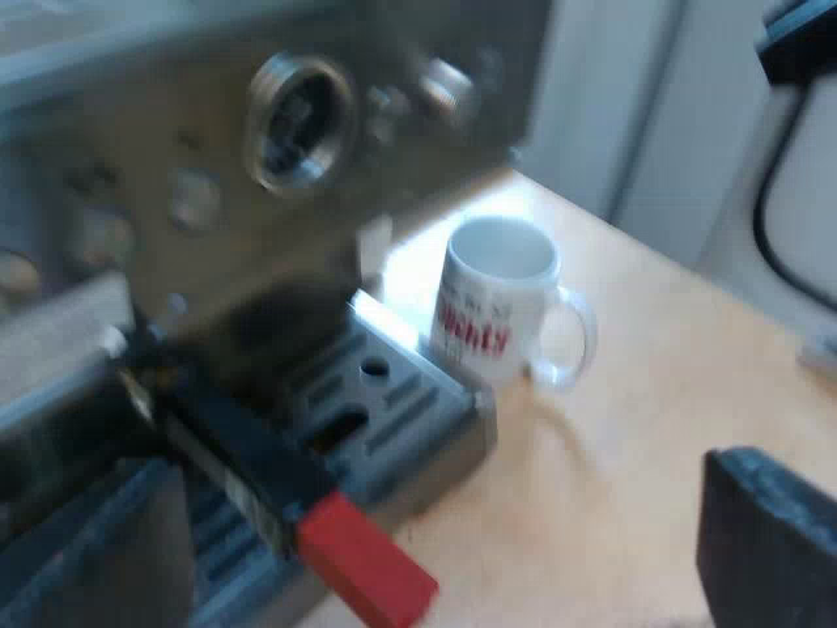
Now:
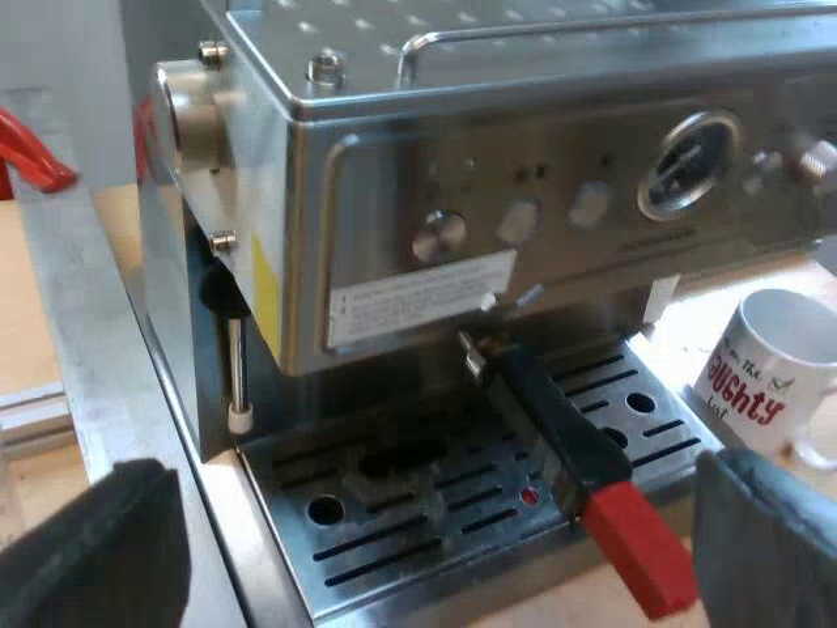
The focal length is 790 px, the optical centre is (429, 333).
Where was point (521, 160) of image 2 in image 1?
[69, 166]
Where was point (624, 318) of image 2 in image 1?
[343, 280]
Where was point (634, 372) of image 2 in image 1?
[363, 336]
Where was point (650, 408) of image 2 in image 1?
[386, 369]
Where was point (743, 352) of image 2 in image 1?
[461, 288]
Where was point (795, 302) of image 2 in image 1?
[499, 224]
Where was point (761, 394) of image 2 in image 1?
[488, 324]
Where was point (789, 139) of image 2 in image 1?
[403, 70]
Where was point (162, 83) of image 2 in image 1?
out of view
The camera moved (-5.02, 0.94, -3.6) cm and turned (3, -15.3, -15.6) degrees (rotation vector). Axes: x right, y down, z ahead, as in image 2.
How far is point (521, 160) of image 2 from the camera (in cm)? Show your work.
Same point in image 1: (69, 166)
Lens distortion: small
Corrected for the turn = (69, 166) rotated by (-3, 15.3, 15.6) degrees = (348, 163)
Parallax in x = 348 - 521 = -173 px
Pixels from centre = 348 - 429 = -81 px
Depth = (focal length · move right - pixels from centre · move ahead) / parallax = (790 · (-5.02) - (-81) · (-3.6)) / (-173) = (-3965.8 - 291.6) / (-173) = -4257.4 / (-173) = 24.6 cm
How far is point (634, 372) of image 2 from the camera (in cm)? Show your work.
Same point in image 1: (363, 336)
Lens distortion: small
Corrected for the turn = (363, 336) rotated by (-3, 15.3, 15.6) degrees = (569, 388)
Parallax in x = 569 - 634 = -65 px
Pixels from centre = 569 - 429 = 140 px
Depth = (focal length · move right - pixels from centre · move ahead) / parallax = (790 · (-5.02) - 140 · (-3.6)) / (-65) = (-3965.8 - (-504)) / (-65) = -3461.8 / (-65) = 53.3 cm
